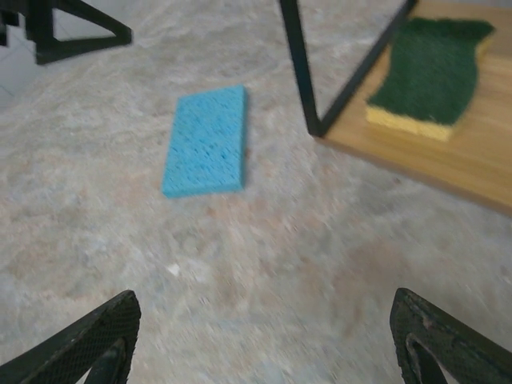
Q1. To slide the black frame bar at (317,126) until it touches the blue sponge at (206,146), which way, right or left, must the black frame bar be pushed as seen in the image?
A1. left

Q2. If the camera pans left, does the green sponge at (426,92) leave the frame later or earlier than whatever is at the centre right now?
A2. earlier

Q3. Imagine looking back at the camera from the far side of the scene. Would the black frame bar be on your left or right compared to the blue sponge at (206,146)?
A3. left

